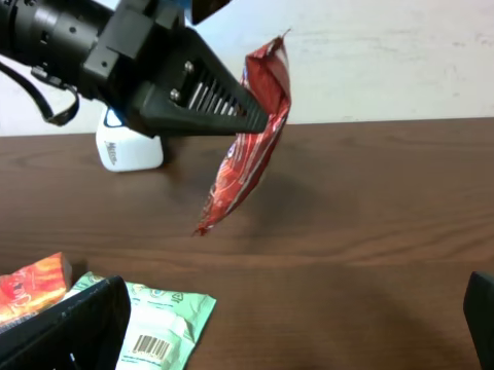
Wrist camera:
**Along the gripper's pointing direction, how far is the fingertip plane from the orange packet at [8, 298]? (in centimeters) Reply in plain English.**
The along-axis distance from the fingertips to the orange packet at [8, 298] works out to 13.1 cm.

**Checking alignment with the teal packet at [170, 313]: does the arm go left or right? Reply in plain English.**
Measured against the claw, the teal packet at [170, 313] lies left.

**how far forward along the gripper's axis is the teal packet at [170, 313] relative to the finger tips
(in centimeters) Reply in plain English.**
The remaining forward travel before the fingers are even with the teal packet at [170, 313] is 11.7 cm.

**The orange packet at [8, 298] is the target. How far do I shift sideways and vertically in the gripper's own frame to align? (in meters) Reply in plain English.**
Aligning the claw with the orange packet at [8, 298] in the gripper frame takes 0.230 m left and 0.125 m down.

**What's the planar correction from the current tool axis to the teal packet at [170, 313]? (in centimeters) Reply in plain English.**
The alignment correction needed for the teal packet at [170, 313] in gripper coordinates is 9.4 cm left and 12.5 cm down.

